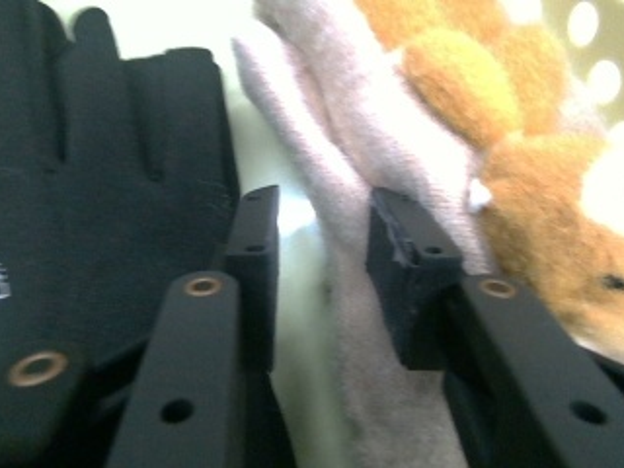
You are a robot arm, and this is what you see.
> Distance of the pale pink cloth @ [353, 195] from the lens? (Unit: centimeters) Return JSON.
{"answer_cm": 9.1}
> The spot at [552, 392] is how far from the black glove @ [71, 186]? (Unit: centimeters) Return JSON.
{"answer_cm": 11.3}
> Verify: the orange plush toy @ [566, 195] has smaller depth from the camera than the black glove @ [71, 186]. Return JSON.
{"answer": true}
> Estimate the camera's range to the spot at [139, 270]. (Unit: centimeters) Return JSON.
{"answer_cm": 10.7}
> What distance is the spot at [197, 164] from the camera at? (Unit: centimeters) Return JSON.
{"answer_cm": 11.2}
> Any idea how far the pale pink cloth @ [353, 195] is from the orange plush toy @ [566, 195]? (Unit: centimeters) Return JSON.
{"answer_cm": 3.9}
